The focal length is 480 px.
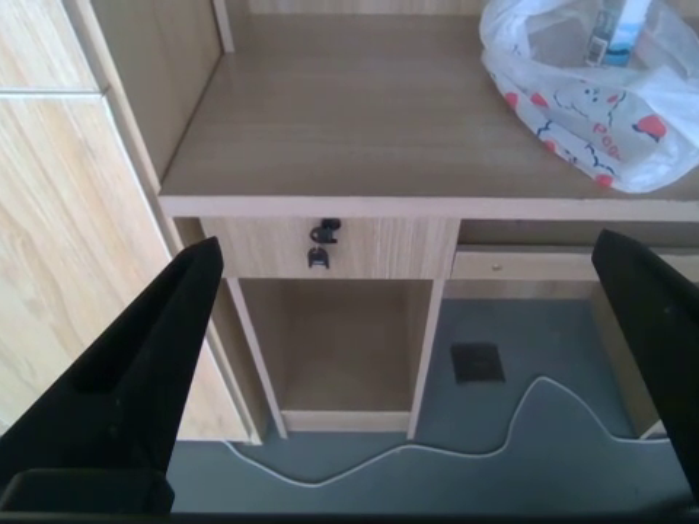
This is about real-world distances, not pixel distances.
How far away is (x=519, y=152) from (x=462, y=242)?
4.92 inches

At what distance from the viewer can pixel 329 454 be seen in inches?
40.16

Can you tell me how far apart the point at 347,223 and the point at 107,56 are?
276 mm

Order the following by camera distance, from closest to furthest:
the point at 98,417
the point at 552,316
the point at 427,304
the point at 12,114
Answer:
the point at 98,417, the point at 12,114, the point at 427,304, the point at 552,316

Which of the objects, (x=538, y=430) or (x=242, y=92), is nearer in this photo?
(x=242, y=92)

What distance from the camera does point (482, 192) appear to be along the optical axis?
512mm

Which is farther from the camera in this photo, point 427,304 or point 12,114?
point 427,304

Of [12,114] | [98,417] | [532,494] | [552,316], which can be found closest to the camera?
[98,417]

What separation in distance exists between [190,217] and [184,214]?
2.29 inches

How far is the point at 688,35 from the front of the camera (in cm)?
56.9

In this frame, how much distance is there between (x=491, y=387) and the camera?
43.76 inches

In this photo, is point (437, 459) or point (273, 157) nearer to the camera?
point (273, 157)

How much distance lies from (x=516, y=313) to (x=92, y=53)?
1101mm

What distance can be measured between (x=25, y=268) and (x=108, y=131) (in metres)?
0.252

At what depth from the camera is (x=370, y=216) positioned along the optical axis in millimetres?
519

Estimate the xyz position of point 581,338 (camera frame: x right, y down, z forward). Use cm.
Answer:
(58.7, 19.4, 119.4)

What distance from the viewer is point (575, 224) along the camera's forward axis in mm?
602

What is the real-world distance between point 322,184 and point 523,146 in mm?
243

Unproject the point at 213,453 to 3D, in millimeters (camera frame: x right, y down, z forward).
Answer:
(-287, 409, 1023)

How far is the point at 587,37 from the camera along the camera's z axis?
24.94 inches

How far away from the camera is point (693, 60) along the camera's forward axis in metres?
0.557

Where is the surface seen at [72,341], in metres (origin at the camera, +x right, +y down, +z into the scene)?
(-0.401, 0.116, 0.706)

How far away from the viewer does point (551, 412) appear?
107.6 centimetres
